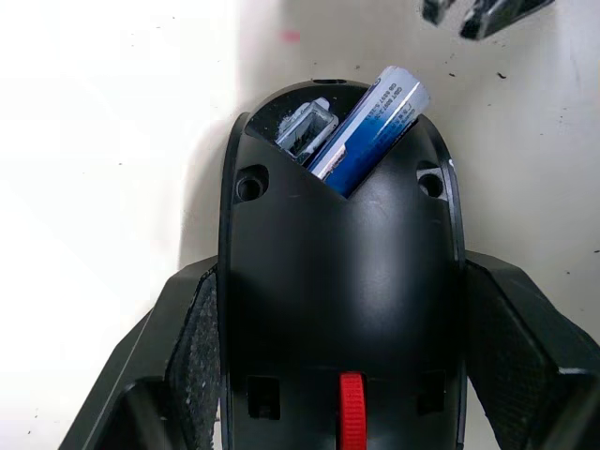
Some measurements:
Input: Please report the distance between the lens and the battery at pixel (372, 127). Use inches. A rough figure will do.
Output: 3 inches
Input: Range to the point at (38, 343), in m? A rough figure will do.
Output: 0.10 metres
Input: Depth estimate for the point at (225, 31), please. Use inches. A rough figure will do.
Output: 5 inches
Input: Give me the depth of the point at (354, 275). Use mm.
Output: 79 millimetres
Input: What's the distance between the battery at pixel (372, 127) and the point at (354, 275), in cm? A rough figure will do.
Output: 3 centimetres
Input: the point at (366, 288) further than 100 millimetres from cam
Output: Nope
